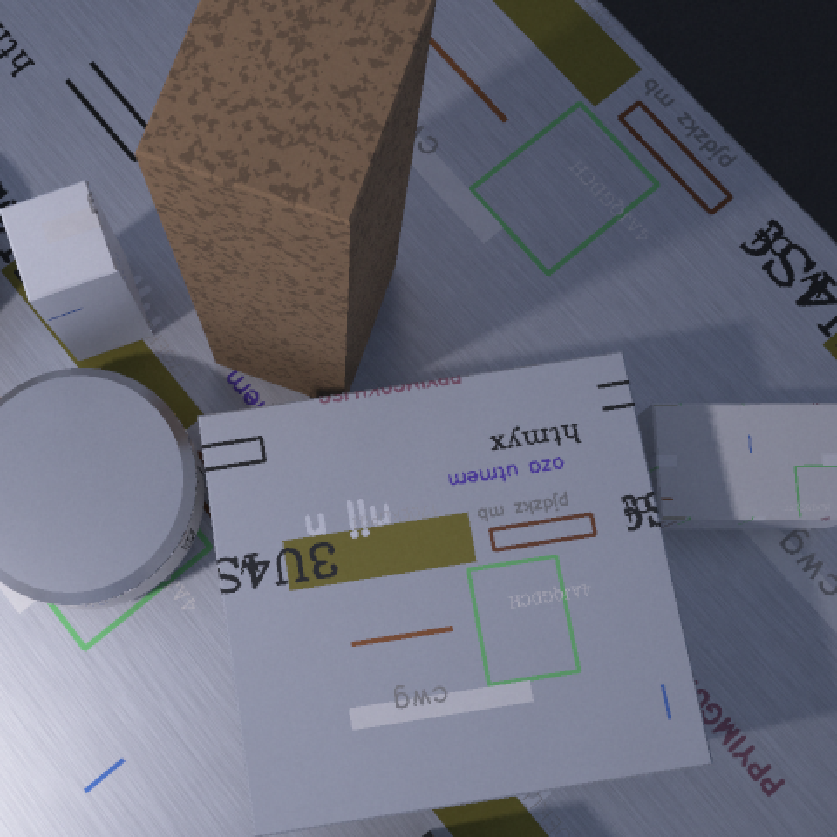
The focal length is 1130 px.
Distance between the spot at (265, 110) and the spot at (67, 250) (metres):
0.133 m
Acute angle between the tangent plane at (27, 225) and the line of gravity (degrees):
90°
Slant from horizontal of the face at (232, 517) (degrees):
0°
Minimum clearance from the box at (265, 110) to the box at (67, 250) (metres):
0.027 m
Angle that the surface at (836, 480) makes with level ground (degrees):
0°
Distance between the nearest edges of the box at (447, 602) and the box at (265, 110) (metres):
0.009 m
